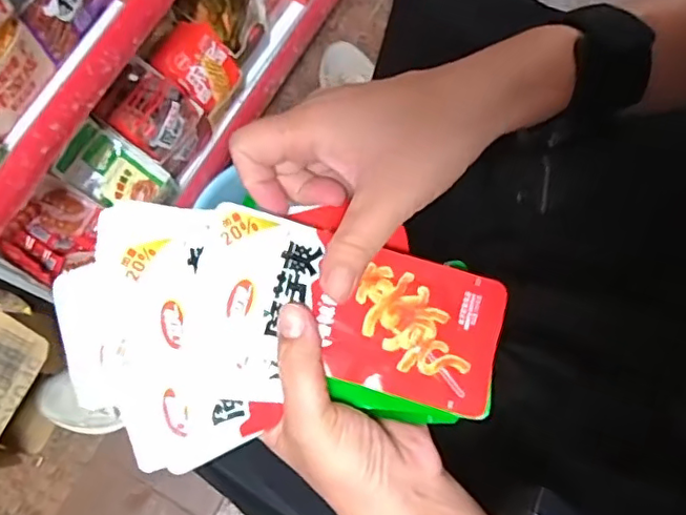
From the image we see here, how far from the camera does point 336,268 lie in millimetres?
275

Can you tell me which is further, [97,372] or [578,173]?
[578,173]

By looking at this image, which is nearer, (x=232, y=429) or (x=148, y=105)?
(x=232, y=429)

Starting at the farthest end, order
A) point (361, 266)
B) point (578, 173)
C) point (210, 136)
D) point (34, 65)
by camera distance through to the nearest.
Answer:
point (210, 136) → point (34, 65) → point (578, 173) → point (361, 266)

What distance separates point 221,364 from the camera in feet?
0.951

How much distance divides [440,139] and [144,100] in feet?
2.010

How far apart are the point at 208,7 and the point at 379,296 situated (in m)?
0.664

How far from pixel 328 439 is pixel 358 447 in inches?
0.60

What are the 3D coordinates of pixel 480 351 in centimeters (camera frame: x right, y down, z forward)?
(6.9, 4.7, 31.0)

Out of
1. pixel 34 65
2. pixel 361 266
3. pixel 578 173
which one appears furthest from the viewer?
pixel 34 65

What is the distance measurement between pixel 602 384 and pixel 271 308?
0.741ft

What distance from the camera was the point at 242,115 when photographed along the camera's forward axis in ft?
3.047

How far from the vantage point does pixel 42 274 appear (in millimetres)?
793

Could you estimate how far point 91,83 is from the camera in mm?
619

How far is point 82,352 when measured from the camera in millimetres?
290

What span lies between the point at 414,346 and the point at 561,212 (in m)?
0.150

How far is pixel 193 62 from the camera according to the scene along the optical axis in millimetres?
823

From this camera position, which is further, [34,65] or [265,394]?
[34,65]

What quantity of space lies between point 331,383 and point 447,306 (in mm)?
70

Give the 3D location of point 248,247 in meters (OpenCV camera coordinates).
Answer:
(-0.046, -0.005, 0.294)

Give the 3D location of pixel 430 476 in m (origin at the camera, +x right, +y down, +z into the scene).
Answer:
(0.042, 0.106, 0.300)

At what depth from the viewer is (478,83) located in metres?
0.278

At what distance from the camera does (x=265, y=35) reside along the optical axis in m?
0.918
